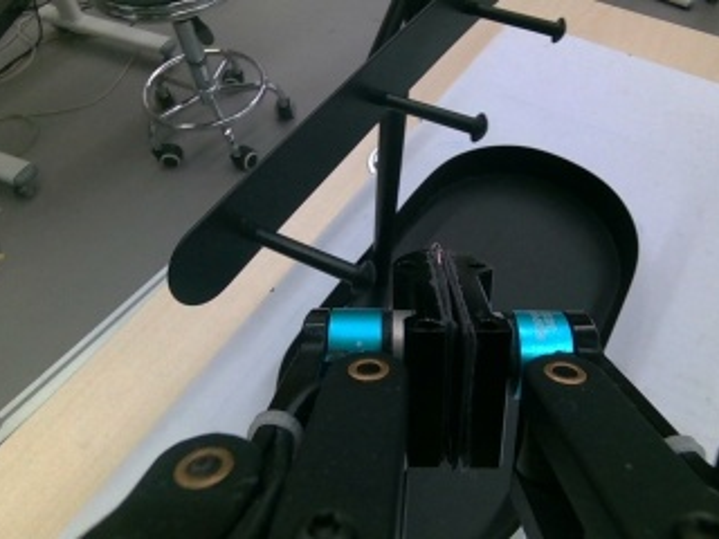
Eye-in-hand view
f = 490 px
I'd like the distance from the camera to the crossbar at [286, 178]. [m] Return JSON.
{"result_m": 0.143}
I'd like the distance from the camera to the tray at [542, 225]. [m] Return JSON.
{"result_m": 0.353}
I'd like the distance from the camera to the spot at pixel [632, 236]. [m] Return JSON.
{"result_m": 0.319}
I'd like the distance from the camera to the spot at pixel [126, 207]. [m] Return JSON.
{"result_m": 1.253}
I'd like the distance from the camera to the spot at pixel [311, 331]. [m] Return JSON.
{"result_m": 0.090}
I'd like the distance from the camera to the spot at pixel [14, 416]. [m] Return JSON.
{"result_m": 0.966}
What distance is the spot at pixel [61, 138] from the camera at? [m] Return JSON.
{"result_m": 1.397}
